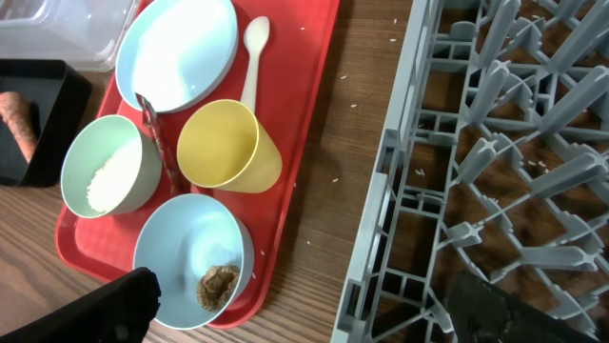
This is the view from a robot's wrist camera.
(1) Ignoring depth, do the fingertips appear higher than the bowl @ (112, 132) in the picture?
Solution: no
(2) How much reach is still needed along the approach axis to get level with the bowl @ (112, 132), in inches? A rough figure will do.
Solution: 11 in
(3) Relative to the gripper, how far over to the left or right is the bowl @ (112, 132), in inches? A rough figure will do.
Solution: left 9 in
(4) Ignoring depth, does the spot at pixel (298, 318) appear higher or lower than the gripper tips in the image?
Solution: lower
